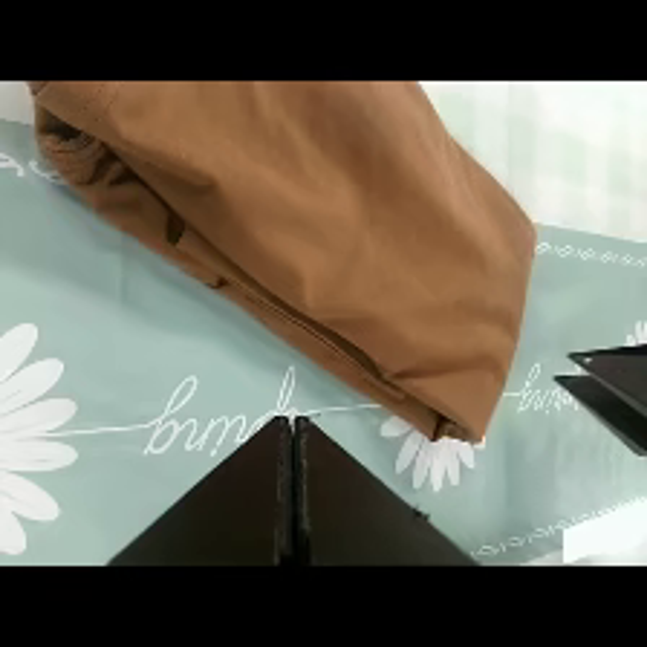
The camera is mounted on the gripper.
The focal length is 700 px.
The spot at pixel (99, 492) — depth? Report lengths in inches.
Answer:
Roughly 12.5 inches.
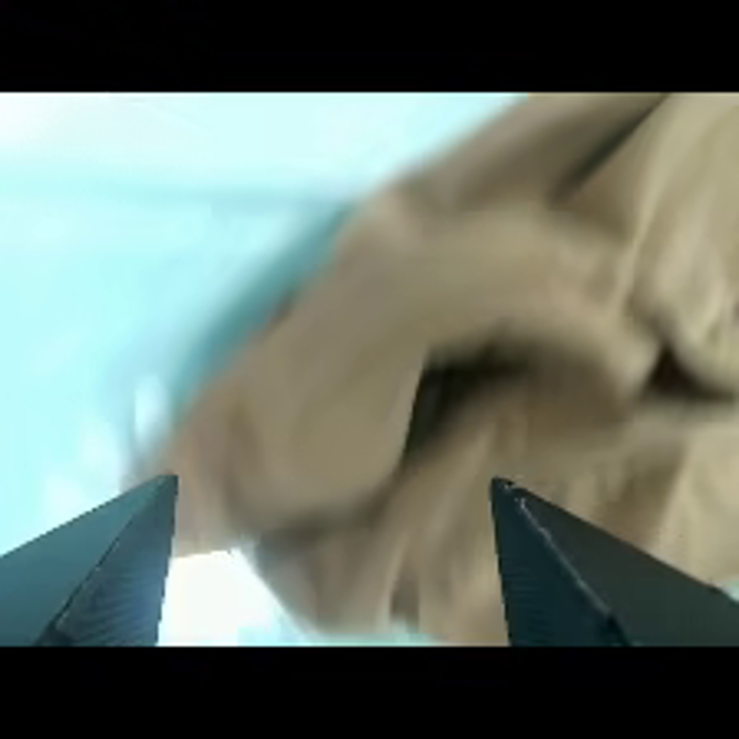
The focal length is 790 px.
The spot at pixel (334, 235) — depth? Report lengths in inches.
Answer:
Roughly 11.3 inches.
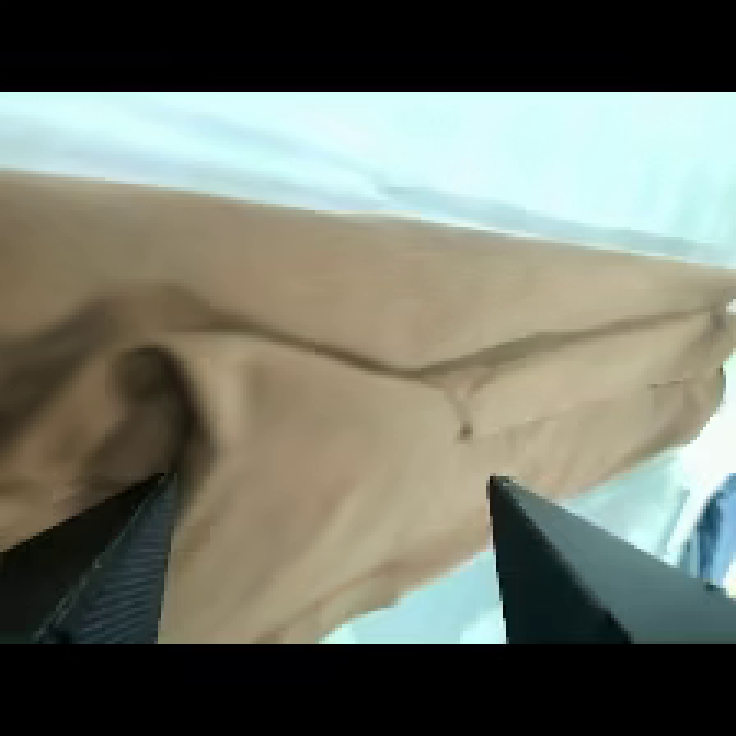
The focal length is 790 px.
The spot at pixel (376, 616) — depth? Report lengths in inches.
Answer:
Roughly 15.9 inches.
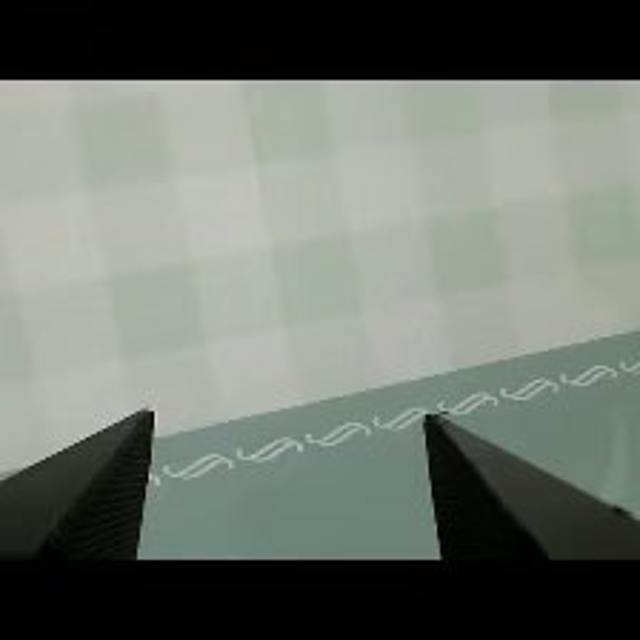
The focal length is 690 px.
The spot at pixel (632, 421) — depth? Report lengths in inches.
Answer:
Roughly 14.6 inches.
